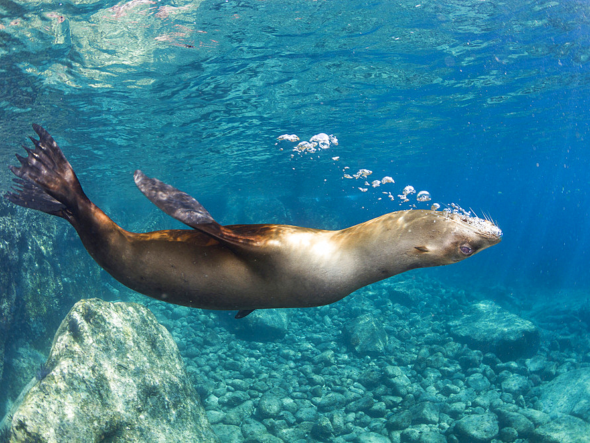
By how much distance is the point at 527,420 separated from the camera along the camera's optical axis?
23.0 feet

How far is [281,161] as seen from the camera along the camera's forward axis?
88.8ft

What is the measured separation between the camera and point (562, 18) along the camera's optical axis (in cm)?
1179

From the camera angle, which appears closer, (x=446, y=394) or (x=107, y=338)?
(x=107, y=338)

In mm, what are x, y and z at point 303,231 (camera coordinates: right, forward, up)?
(63, 2693, -72)

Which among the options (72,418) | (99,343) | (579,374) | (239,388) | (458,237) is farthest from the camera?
(579,374)

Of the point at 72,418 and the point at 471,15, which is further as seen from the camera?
the point at 471,15

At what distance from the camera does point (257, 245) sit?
2.42 m

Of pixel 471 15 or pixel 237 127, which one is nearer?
pixel 471 15

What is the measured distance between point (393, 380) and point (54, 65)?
1208cm

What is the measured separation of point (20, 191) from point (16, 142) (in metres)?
15.6

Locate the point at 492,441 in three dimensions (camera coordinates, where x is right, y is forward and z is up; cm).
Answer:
(351, 658, -390)

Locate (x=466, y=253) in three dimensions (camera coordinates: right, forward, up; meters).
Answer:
(0.98, 2.13, -0.18)

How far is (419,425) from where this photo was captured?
7200 mm

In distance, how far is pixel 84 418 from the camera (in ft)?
15.7

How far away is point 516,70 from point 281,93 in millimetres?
9921

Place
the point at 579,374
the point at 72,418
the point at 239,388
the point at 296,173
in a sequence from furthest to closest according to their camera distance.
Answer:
the point at 296,173
the point at 579,374
the point at 239,388
the point at 72,418

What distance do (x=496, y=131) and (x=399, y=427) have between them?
967 inches

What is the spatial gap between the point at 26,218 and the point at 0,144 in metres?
3.89

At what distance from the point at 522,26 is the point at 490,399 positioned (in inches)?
448

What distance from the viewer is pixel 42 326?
38.0 ft

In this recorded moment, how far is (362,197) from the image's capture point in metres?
75.1

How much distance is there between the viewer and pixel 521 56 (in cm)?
1413
